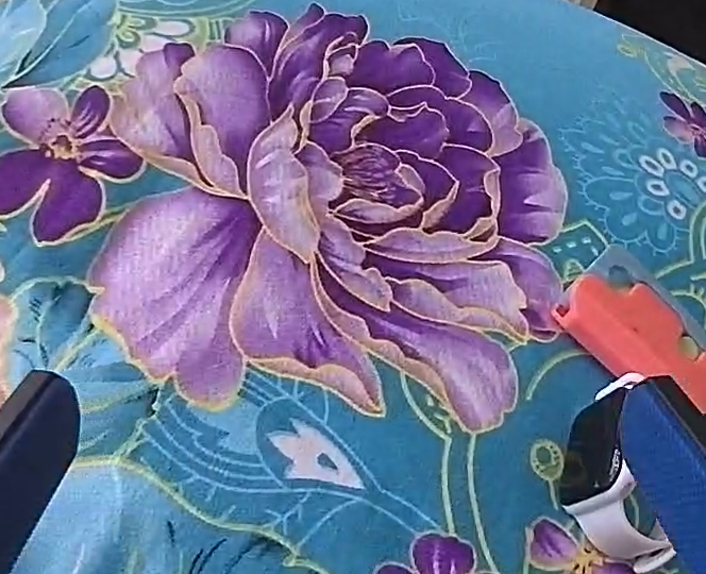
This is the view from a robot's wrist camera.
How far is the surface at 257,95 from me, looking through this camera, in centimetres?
26.7 centimetres.
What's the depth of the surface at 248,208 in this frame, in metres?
0.232 metres.
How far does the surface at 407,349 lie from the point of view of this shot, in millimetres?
216 millimetres.
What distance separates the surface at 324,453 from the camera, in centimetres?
19.0 centimetres.
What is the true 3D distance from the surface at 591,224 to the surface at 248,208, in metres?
0.142 metres.
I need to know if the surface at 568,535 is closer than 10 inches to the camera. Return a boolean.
True
